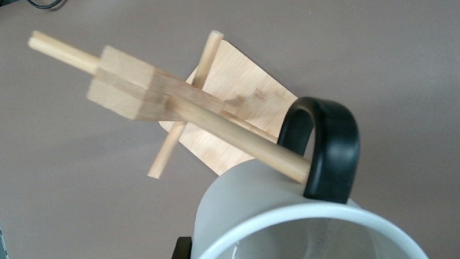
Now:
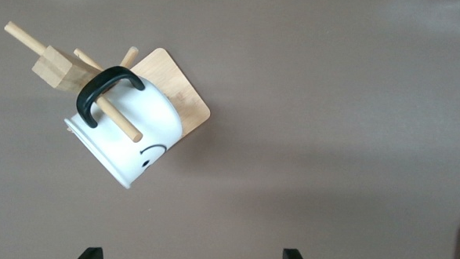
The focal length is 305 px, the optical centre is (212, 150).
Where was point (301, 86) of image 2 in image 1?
[419, 37]
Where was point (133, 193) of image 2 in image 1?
hidden
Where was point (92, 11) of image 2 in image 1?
[128, 20]
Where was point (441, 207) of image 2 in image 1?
out of view
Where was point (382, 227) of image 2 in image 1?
out of view
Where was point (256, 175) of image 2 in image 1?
[382, 169]
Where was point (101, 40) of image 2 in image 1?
[146, 51]
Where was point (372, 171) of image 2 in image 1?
out of view
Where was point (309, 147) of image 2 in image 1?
[451, 116]
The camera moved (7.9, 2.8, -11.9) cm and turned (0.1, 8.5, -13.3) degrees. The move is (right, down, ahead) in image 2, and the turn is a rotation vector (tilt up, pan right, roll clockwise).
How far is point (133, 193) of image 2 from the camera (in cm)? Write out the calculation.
Same point in image 1: hidden, so can't triangulate
Depth ≈ 59.0 cm
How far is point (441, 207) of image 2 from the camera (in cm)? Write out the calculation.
Same point in image 1: out of view, so can't triangulate
Depth ≈ 55.8 cm
